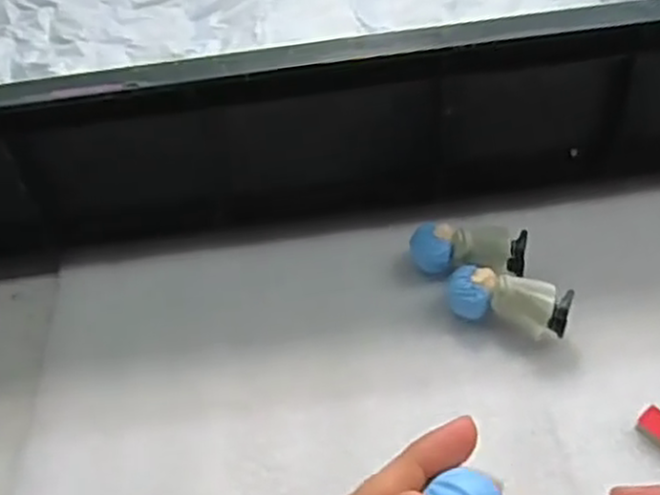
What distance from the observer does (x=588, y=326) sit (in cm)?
40.4

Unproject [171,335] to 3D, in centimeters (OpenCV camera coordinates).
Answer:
(-8.9, 4.8, 41.2)

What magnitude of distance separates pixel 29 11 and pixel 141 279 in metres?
0.243

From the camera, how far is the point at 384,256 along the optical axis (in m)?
0.434

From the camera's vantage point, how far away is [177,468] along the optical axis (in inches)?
14.27

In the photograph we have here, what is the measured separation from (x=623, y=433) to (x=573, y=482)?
36mm

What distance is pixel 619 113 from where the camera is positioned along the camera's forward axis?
1.419 feet

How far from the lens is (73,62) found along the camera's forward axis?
1.580ft

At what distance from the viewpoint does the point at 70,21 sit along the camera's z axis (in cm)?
52.1

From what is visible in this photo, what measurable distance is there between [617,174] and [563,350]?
137 millimetres

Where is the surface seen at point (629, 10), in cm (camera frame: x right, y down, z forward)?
(15.5, -12.4, 38.4)

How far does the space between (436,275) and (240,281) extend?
0.371 feet

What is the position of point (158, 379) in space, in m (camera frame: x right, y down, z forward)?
(-0.092, 0.069, 0.395)

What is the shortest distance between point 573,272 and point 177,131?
0.251 m

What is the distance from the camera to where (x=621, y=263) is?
0.426 meters

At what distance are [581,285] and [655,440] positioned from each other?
0.093 metres

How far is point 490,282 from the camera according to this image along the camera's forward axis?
0.394 metres

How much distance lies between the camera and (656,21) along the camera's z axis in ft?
1.245
